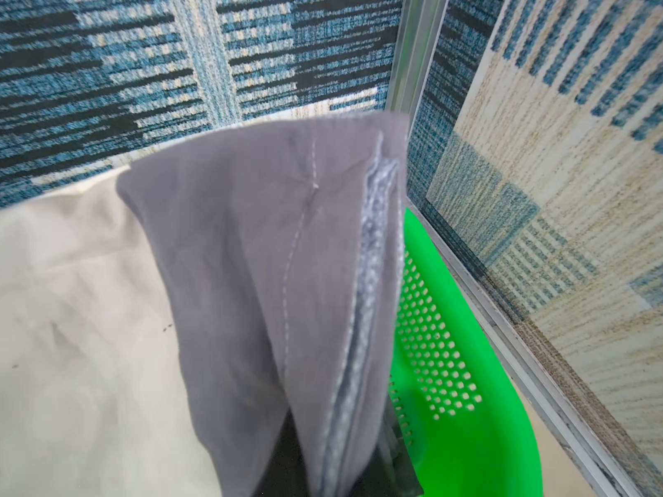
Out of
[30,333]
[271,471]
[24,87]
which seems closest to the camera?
[271,471]

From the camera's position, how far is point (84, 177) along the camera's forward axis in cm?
28.4

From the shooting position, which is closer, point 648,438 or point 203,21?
point 203,21

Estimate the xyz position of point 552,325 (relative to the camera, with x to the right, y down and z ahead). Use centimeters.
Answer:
(24.1, 7.8, 31.0)

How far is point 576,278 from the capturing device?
0.270 metres

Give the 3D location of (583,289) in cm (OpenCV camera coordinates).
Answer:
(23.6, 3.6, 26.7)

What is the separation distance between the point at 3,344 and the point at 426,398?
288mm

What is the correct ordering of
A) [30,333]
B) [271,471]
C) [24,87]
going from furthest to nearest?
[24,87] > [30,333] > [271,471]

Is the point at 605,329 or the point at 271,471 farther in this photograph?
the point at 605,329

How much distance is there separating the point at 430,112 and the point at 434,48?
6.5 centimetres

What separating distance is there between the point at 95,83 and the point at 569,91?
0.391m

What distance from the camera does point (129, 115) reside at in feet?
0.862

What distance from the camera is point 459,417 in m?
0.220

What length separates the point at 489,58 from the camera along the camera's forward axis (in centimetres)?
26.9

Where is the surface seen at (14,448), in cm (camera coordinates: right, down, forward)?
(-14.1, 8.3, 12.2)

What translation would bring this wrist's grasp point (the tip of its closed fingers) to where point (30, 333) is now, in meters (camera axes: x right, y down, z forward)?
(-0.149, -0.010, 0.040)

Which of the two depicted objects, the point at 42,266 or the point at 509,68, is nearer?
the point at 42,266

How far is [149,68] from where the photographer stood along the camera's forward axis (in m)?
0.244

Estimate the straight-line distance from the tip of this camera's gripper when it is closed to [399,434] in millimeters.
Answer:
182

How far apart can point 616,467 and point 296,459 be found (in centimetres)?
40.6

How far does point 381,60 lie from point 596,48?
0.203 meters

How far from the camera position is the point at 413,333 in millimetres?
265

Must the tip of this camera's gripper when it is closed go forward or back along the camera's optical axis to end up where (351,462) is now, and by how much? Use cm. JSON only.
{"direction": "back", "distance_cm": 3.2}

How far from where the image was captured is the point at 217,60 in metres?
0.263

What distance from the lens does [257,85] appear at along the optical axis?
0.296m

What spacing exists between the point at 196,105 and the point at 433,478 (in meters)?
0.380

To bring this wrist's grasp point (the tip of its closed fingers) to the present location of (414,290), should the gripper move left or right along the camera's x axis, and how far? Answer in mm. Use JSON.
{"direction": "right", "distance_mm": 77}
